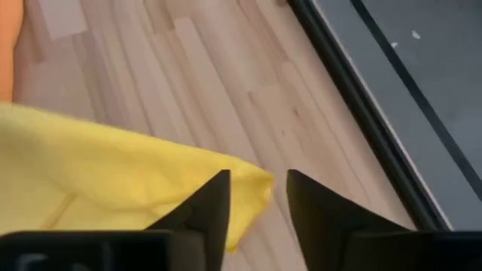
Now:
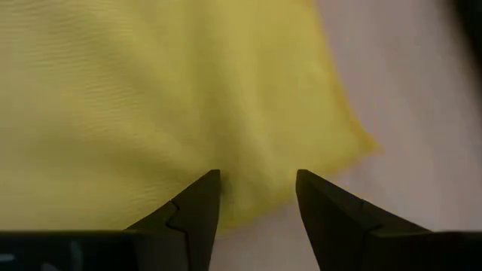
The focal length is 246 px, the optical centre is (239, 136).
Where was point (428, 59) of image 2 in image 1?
[345, 159]
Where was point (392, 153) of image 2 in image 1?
hidden
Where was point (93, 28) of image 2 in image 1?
[162, 161]
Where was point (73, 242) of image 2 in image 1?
on the gripper
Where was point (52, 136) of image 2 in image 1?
[145, 206]
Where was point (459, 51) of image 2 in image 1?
[370, 152]
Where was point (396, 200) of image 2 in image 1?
hidden
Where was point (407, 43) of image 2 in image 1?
[328, 151]
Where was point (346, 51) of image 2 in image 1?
[286, 160]
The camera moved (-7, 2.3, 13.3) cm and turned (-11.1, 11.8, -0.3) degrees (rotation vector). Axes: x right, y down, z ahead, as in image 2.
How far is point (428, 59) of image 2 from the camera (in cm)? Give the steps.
Same point in image 1: (345, 159)
Lens distortion: small
With the camera's turn undone = (345, 159) rotated by (11.1, -11.8, 0.3) degrees = (289, 111)
Shift in x = 289 − 428 = -139 px
Pixels from centre = 289 − 239 = 50 px
Depth = (focal length × move right − pixels from centre × move ahead) ÷ shift = (246 × (-7) − 50 × 13.3) ÷ (-139) = (-1722 − 665) ÷ (-139) = -2387 ÷ (-139) = 17.2 cm
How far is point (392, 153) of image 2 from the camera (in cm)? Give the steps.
Same point in image 1: hidden, so can't triangulate
Depth by eye ≈ 15.1 cm
